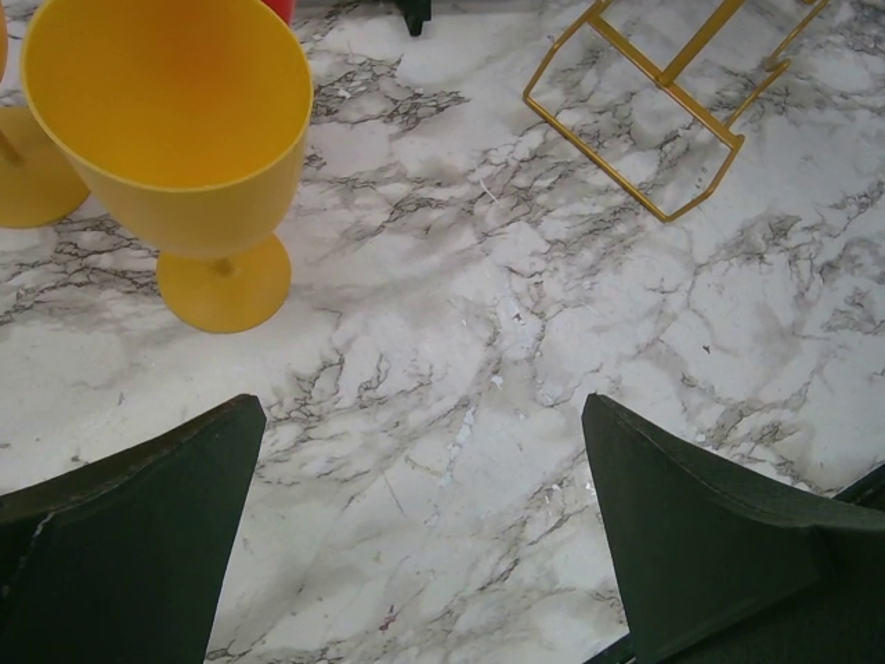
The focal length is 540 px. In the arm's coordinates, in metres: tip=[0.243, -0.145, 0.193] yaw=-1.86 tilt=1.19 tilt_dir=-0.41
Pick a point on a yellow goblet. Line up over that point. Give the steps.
Yellow goblet: pixel (176, 103)
Spot straight below the gripper: (348, 460)
Offset right in the picture: about -0.090 m
Offset up in the picture: about 0.130 m
Picture right, in the arm's axes = (cos(yaw), sin(yaw)) = (cos(-1.86), sin(-1.86)) = (-0.285, -0.958)
Picture up, in the arm's axes = (-sin(yaw), cos(yaw)) = (0.958, -0.285)
Move = offset right * picture right + offset up * picture up = -0.090 * (-0.285, -0.958) + 0.130 * (0.958, -0.285) = (0.150, 0.049) m
Target = tip + move = (0.243, -0.145) + (0.150, 0.049) = (0.393, -0.096) m
Length of the move = sqrt(0.150^2 + 0.049^2) = 0.158 m
Lined up before moving (within 0.02 m)? 0.158 >= 0.02, so no
